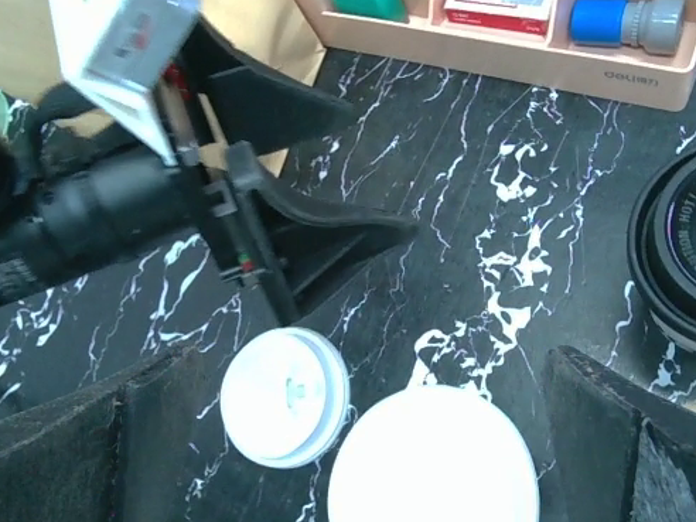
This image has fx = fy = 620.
point (x=543, y=85) range from camera = 40 centimeters
closer one (point (x=604, y=337), point (x=112, y=511)) = Point (x=112, y=511)
point (x=200, y=304) range from camera = 46 centimeters
